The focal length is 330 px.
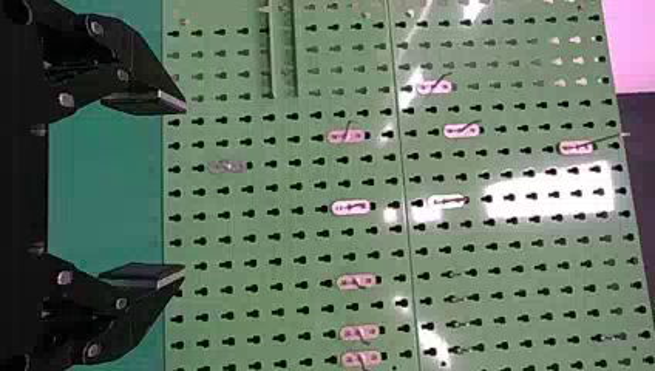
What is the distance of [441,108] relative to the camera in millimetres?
792

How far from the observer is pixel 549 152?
80.8 centimetres

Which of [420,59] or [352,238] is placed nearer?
[352,238]

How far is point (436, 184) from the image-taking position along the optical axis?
0.77 m

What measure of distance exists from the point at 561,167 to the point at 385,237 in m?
0.46

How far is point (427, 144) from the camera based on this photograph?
782mm

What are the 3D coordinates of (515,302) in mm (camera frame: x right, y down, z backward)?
(429, 260, -752)

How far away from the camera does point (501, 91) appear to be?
80.1 cm

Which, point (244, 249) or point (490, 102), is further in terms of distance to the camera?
point (490, 102)

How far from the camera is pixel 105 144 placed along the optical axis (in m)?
0.69

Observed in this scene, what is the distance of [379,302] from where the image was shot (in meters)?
0.77

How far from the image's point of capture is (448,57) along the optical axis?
80.5 centimetres

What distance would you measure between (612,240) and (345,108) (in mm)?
697

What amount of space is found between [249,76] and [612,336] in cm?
103.1

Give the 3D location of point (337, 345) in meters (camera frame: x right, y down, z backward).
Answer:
(0.024, 0.347, -0.731)

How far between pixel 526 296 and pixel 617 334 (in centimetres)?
23.1

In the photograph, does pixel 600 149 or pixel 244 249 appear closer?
pixel 244 249

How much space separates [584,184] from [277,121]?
743 millimetres

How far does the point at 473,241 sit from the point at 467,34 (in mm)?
502

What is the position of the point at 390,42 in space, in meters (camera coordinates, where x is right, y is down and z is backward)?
(0.153, -0.351, -0.803)

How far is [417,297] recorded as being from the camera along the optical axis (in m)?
0.75
